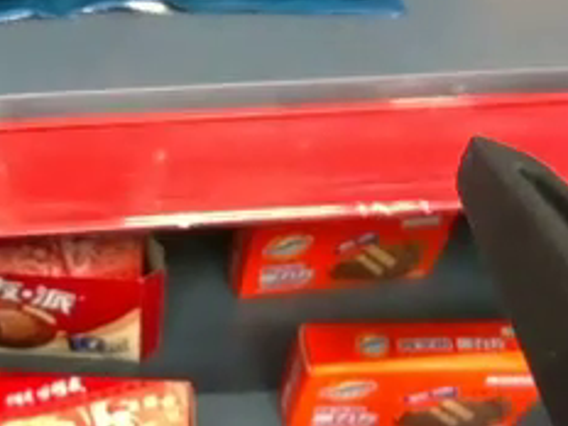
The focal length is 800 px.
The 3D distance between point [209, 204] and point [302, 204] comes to 3.1 centimetres.
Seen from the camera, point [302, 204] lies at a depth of 27.0 centimetres.
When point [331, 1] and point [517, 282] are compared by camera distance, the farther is point [331, 1].
